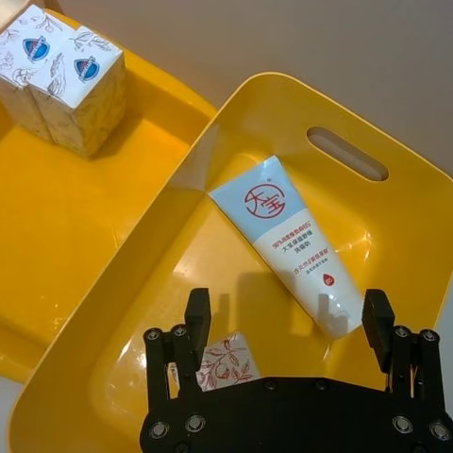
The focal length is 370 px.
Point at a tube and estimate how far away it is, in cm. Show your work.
Pixel: (289, 245)
Opposite edges: (241, 173), (344, 335)
Size in pixels = √((344 − 241)² + (335 − 173)²) = 192 px
Physical size ≈ 18.2 cm
Depth = focal length × physical size ÷ size in pixels = 370 × 18.2 ÷ 192 = 35.1 cm
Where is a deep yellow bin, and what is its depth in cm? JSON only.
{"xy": [433, 185], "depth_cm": 30.1}
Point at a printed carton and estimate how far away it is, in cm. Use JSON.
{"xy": [223, 361], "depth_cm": 32.6}
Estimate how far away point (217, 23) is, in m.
0.273
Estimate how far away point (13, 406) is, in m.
0.192
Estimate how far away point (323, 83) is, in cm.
27.2
